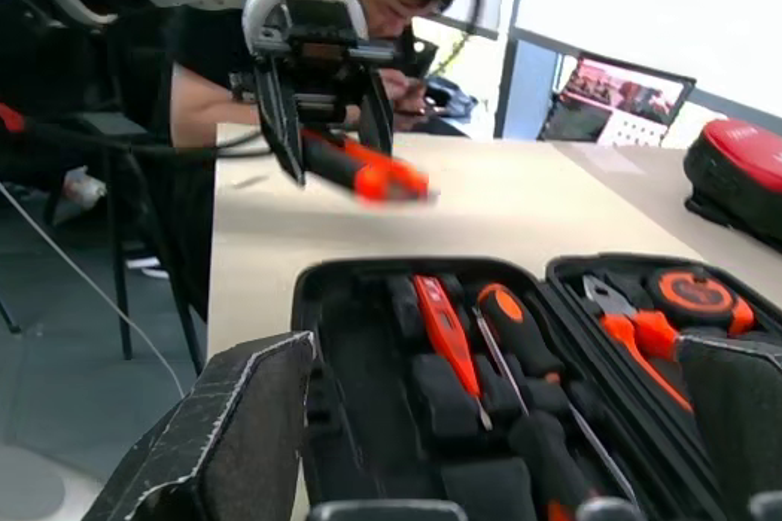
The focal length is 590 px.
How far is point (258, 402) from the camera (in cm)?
7.4
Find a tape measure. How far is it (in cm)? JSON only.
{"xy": [691, 296], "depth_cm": 35.7}
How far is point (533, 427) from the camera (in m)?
0.24
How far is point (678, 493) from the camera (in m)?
0.22
